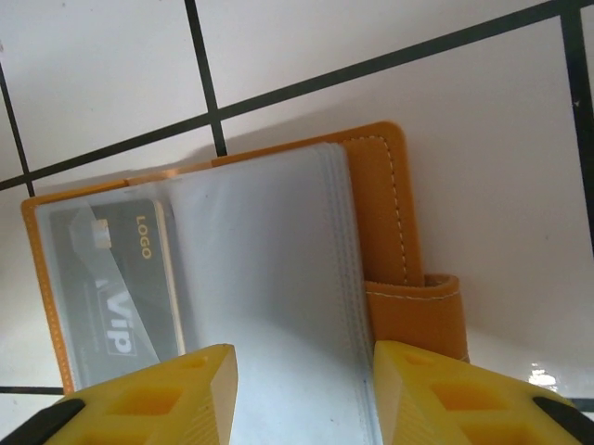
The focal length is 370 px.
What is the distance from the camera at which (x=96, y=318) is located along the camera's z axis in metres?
0.140

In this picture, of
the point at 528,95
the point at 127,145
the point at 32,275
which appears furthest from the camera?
the point at 32,275

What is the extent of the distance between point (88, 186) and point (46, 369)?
0.316 ft

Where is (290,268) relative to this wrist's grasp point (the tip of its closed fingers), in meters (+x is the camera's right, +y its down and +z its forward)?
(-0.004, -0.023, 0.009)

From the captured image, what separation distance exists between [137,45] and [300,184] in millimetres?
85

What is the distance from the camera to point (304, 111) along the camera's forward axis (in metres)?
0.111

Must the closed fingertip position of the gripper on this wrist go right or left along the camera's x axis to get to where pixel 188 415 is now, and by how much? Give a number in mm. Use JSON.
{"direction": "left", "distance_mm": 20}

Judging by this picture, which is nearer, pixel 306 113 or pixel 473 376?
pixel 473 376

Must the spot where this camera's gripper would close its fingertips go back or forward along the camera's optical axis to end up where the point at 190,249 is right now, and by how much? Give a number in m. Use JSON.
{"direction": "forward", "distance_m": 0.023}

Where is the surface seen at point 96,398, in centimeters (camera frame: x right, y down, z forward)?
(-3.6, 3.1, 6.4)

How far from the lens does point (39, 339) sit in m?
0.173

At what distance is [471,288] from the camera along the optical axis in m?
0.101

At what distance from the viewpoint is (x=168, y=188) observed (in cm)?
11.7

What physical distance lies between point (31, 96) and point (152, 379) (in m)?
0.143

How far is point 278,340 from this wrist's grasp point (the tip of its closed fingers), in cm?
1.6

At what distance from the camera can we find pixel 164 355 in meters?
0.131

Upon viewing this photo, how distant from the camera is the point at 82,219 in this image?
0.447ft

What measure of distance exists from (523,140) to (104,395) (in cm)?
10.9

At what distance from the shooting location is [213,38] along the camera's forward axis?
0.118 m

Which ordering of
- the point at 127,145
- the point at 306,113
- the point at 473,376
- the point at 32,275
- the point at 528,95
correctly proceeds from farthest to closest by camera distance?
the point at 32,275 > the point at 127,145 > the point at 306,113 > the point at 528,95 > the point at 473,376

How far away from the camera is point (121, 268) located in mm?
132

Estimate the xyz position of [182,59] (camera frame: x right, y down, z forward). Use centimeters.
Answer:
(-3.9, -5.6, 12.3)

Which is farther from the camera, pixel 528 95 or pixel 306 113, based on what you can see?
pixel 306 113

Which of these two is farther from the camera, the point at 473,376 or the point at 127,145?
the point at 127,145

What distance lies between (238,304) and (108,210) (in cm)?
6.1

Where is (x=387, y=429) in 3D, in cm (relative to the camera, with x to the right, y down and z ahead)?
(2.0, 4.5, 8.0)

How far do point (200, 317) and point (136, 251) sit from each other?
3.3 centimetres
